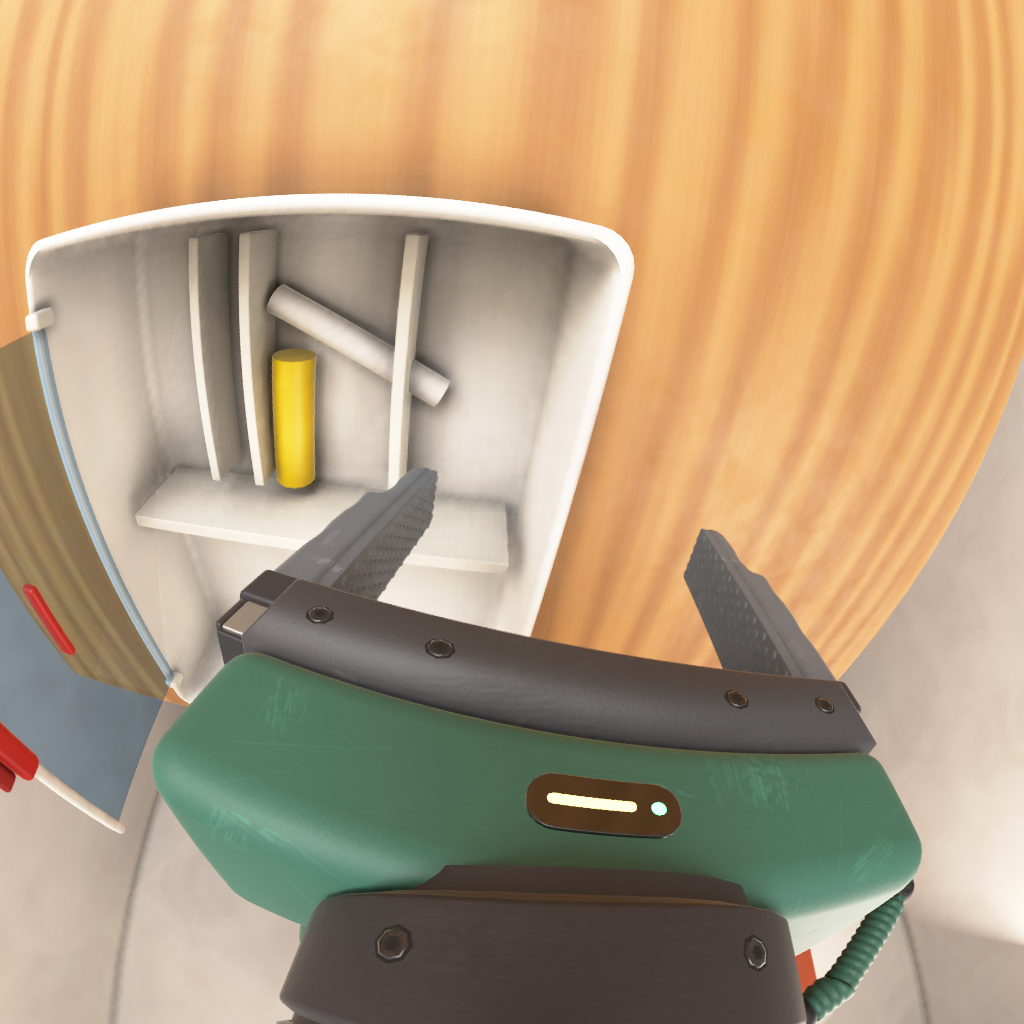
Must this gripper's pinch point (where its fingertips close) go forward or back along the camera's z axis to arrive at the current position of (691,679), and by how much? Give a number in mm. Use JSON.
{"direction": "back", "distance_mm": 114}

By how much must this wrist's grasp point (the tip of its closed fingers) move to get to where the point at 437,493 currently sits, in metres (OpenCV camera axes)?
(-0.068, -0.017, 0.093)

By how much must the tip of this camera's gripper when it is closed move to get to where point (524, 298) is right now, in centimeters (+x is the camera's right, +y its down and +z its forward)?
(-1.6, -11.3, 2.6)

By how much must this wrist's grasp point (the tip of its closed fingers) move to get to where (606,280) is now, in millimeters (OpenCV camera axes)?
(10, -85, -45)

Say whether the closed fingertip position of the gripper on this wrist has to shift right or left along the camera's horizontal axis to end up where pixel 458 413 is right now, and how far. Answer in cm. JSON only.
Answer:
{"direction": "left", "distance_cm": 5.2}

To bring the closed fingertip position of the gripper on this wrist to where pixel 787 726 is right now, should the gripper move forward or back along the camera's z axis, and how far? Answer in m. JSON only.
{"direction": "back", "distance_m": 0.124}

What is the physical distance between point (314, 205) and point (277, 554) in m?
0.26

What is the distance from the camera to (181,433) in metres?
0.24

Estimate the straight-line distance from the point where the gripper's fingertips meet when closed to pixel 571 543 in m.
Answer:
0.14

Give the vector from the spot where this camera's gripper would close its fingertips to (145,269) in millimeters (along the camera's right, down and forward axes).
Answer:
(-234, -146, -10)

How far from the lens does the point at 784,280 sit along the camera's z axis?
0.21 m

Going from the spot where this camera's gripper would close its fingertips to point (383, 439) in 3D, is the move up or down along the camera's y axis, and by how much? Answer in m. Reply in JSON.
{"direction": "up", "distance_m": 0.048}

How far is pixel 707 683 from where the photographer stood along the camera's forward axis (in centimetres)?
6.9

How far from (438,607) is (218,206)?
0.29 meters

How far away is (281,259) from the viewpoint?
0.19m

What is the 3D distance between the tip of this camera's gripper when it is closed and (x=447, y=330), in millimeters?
118

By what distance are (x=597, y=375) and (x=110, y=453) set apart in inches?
10.37

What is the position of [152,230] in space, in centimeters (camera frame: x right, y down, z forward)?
(-20.0, -15.7, 16.0)

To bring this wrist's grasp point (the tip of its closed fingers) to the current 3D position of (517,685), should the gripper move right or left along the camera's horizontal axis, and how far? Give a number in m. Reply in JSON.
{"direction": "left", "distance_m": 0.021}

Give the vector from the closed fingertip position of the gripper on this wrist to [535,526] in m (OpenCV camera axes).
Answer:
(-0.011, 0.001, 0.037)
